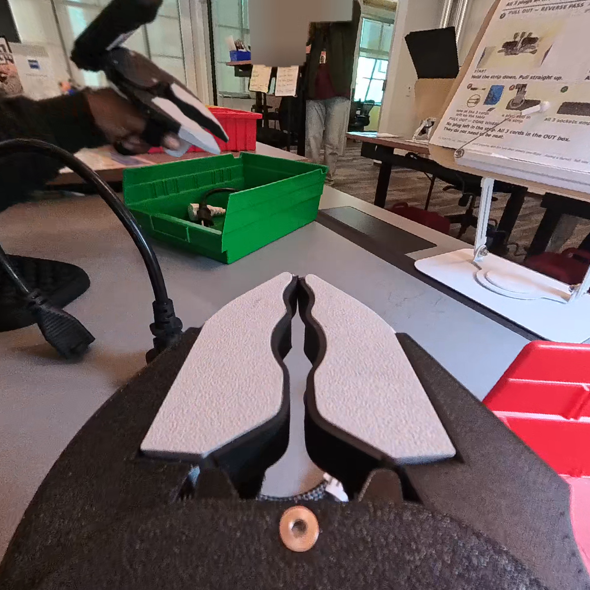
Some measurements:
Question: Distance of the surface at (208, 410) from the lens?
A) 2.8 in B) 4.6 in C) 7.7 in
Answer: A

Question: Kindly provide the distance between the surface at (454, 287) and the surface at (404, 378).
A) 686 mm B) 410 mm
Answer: B

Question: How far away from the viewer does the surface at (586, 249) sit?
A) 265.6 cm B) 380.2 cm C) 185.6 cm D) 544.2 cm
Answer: C

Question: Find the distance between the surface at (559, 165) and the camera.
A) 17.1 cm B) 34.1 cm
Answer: B

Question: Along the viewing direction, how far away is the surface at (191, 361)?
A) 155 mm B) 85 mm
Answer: B

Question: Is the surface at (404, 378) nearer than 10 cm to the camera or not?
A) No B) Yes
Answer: B

